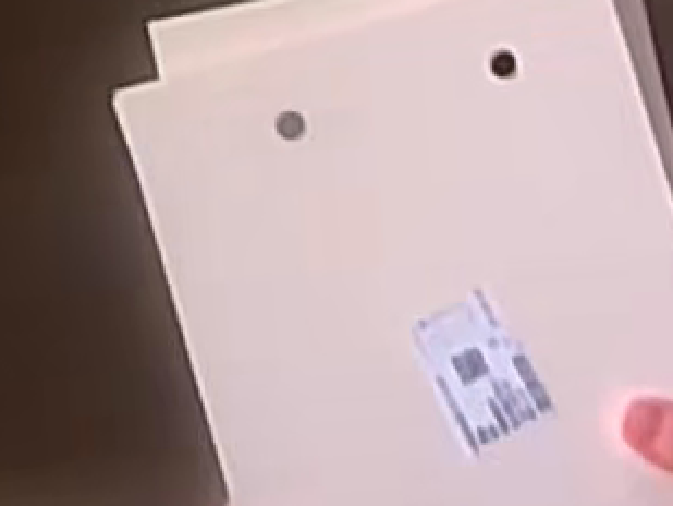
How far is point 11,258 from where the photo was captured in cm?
188.6

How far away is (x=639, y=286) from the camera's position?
2.020ft

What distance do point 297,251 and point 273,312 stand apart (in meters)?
0.026

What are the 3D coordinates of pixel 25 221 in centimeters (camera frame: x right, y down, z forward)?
(-37.8, -3.8, 188.5)

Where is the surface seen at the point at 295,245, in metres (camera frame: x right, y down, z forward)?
(-0.016, -0.003, 0.619)

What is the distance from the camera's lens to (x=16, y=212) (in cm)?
187.9

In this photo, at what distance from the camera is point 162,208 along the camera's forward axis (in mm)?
613

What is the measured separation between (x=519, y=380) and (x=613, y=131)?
4.17 inches

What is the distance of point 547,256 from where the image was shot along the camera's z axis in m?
0.621

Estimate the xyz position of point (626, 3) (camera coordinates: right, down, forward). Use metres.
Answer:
(0.118, -0.101, 0.629)

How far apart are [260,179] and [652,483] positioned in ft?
0.645

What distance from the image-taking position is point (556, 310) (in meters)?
0.621

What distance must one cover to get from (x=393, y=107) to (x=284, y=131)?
0.045 metres

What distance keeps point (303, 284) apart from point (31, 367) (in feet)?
4.385

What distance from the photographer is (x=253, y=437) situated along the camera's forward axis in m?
0.612

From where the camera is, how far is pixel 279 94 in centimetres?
61.5

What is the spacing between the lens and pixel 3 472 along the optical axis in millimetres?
1892
